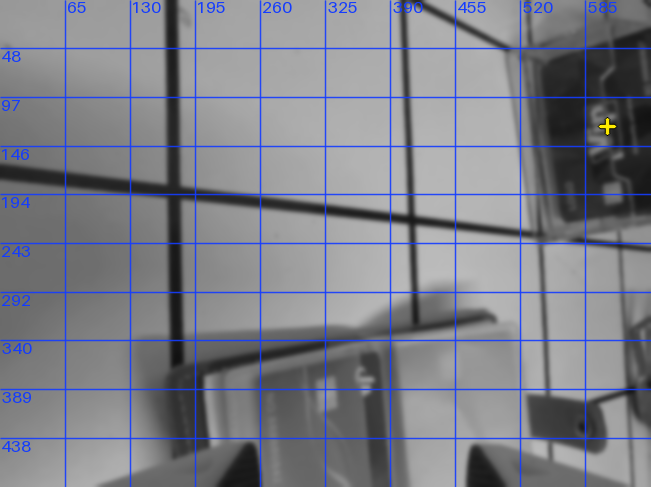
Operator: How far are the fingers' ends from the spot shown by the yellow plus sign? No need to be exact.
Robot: 23 cm
